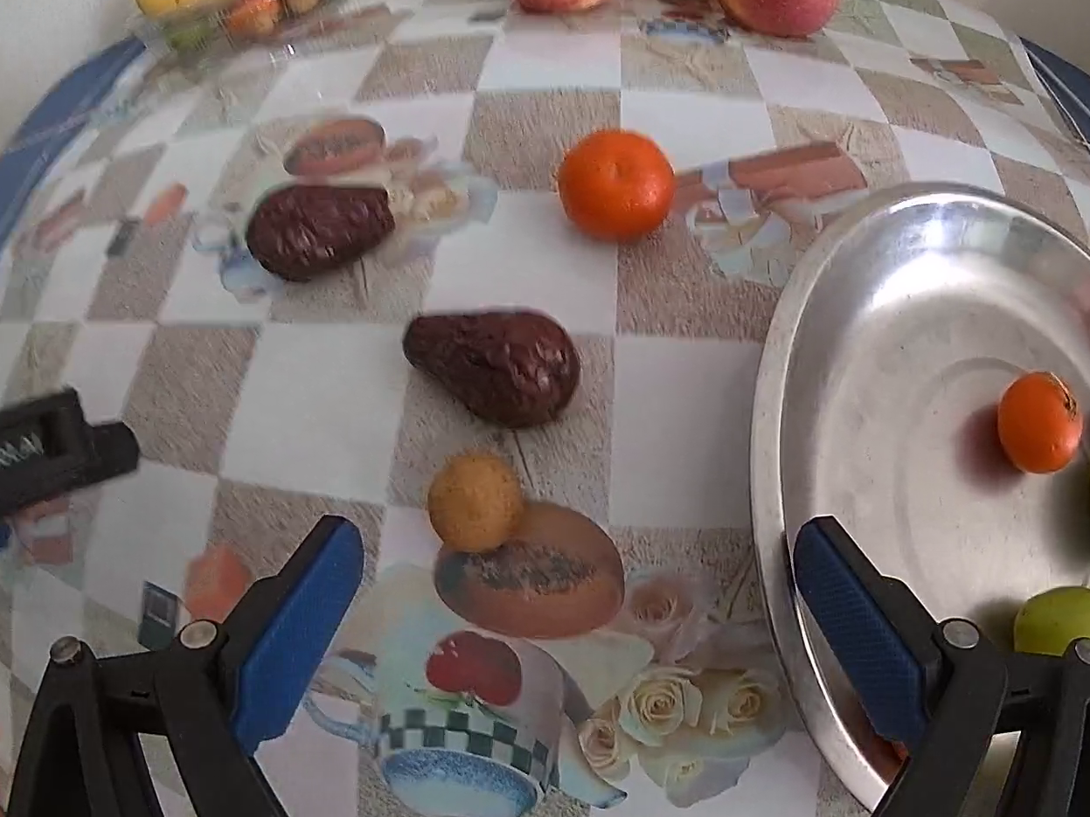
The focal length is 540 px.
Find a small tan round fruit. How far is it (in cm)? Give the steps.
Location: (477, 497)
Edge pixels: (463, 454), (487, 551)
Size in the image = √((487 − 463)² + (551 − 454)²) = 100 px
True size ≈ 2.6 cm
Distance = focal length × true size / size in the image = 540 × 2.6 / 100 = 14.0 cm
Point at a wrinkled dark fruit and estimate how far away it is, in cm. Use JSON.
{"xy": [511, 367], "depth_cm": 13.7}
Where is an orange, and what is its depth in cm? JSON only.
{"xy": [613, 178], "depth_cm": 16.3}
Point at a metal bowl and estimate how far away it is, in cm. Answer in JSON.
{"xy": [928, 296], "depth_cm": 17.2}
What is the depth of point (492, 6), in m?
0.274
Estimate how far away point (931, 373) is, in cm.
16.3
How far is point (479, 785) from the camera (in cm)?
11.3
